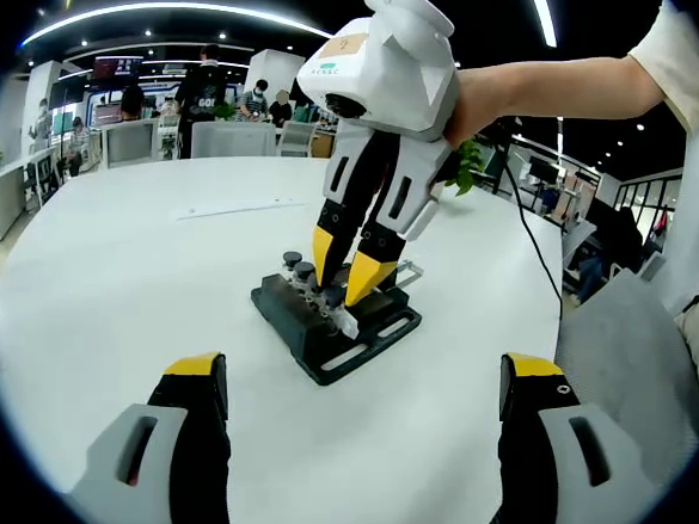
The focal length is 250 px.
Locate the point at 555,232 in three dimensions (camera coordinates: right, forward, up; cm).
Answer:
(115.5, 106.4, 15.2)

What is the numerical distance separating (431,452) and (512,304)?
12.19 inches

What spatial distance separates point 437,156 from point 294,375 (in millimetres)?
199

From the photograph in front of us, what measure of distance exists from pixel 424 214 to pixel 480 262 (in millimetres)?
421

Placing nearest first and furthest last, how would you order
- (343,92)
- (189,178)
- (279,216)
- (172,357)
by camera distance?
(343,92), (172,357), (279,216), (189,178)

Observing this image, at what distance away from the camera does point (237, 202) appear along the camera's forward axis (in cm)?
50.8

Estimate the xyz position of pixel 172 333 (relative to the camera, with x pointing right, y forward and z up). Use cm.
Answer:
(-17.4, 19.6, -7.2)

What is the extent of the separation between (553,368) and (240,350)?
0.23 m

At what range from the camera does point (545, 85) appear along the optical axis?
0.11 metres

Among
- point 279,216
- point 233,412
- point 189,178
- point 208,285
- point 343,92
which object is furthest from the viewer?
point 189,178

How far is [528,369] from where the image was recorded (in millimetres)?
81

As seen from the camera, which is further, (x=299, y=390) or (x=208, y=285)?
(x=208, y=285)

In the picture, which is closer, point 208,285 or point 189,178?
point 208,285

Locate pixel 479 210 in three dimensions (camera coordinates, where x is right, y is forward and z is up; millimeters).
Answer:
(562, 968, 218)

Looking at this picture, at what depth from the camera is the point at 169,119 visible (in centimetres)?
243.8

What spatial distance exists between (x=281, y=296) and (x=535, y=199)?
16.035 ft

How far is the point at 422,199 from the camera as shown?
0.14 m

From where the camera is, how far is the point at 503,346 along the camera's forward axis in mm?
269

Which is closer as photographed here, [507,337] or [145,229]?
[507,337]

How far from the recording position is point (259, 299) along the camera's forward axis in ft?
0.82

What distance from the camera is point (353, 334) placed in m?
0.22

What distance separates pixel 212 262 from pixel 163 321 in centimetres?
12.4

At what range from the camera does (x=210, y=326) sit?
0.722ft
